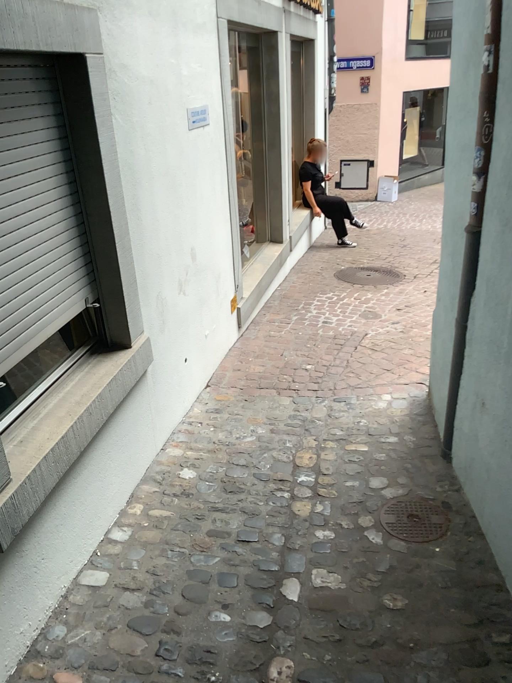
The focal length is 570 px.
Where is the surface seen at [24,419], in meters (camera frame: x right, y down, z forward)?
(-0.80, 0.29, 1.95)

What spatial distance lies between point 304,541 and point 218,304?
1971mm

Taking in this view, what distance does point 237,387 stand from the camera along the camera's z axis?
3.60 metres

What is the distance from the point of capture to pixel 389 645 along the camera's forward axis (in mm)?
1796

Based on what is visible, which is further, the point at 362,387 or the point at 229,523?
the point at 362,387

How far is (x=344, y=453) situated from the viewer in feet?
9.38

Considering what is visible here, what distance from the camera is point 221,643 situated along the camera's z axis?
184 cm

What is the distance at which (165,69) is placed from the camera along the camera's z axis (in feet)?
8.99

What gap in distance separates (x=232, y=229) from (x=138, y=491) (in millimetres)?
2148

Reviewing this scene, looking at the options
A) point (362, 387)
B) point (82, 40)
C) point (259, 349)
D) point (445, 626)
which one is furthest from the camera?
point (259, 349)

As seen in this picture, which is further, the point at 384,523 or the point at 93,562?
the point at 384,523

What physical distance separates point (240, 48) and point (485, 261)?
3591mm

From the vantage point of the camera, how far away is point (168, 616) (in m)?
1.93

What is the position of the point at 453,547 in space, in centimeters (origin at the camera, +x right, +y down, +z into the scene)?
(76, 82, 218)

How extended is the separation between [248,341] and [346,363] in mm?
817

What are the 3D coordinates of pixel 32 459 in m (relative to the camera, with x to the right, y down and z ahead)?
(-0.70, 0.39, 1.77)

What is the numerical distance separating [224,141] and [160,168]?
3.96 ft

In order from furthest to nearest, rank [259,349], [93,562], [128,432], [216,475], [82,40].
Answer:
1. [259,349]
2. [216,475]
3. [128,432]
4. [93,562]
5. [82,40]

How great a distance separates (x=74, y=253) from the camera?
219 centimetres

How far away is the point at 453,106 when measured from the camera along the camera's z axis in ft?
7.83

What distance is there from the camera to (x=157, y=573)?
83.0 inches

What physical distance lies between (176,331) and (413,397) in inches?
56.5
